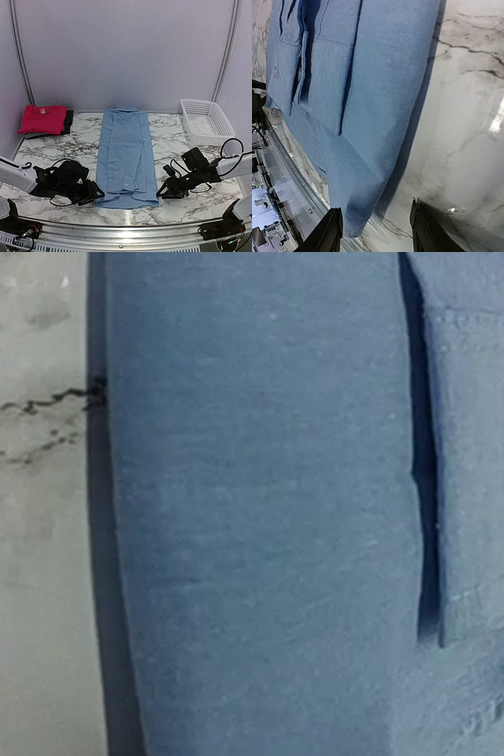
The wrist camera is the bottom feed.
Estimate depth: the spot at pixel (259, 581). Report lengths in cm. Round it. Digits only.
9
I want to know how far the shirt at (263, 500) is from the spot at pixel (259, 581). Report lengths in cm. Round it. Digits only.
1
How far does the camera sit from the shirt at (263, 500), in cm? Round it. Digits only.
8
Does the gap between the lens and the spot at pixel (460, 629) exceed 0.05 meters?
Yes.
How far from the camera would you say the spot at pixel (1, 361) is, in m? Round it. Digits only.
0.07
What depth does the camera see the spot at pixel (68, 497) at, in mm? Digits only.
81
